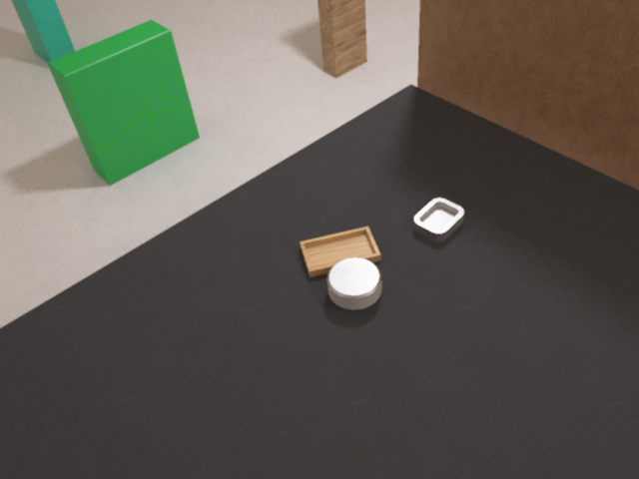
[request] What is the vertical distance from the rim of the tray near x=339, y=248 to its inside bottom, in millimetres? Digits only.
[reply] 8
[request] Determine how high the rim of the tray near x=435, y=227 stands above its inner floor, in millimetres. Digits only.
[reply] 13
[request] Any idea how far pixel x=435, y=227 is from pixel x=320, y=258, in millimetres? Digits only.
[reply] 206
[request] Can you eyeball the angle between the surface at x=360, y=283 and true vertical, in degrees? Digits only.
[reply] 90
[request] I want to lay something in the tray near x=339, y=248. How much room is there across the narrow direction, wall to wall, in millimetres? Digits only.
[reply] 60
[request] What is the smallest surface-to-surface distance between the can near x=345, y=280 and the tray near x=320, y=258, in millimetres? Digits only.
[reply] 7
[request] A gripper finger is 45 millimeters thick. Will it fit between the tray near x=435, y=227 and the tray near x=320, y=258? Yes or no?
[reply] yes
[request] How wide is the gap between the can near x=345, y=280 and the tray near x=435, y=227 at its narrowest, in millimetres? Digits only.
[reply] 124
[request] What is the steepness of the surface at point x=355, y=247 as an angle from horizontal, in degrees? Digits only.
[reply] 0
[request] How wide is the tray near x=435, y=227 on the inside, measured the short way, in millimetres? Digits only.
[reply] 47
